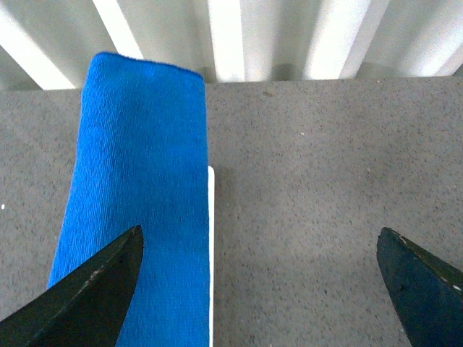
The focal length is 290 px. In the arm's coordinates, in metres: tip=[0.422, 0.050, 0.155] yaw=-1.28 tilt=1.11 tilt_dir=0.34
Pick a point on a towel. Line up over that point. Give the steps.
Towel: pixel (137, 166)
Where the gripper would land: (256, 323)
Error right in the picture ≈ -0.090 m
Error up in the picture ≈ 0.092 m
Picture right, in the arm's axes = (cos(yaw), sin(yaw)) = (cos(-1.28), sin(-1.28)) = (0.287, -0.958)
Picture up, in the arm's axes = (-sin(yaw), cos(yaw)) = (0.958, 0.287)
Move = error right · picture right + error up · picture up = -0.090 · (0.287, -0.958) + 0.092 · (0.958, 0.287) = (0.062, 0.113) m
Target = tip + move = (0.422, 0.050) + (0.062, 0.113) = (0.484, 0.163) m
Length of the move = √(0.062² + 0.113²) = 0.129 m
Lined up before the move (within 0.02 m)? 0.129 ≥ 0.02, so no
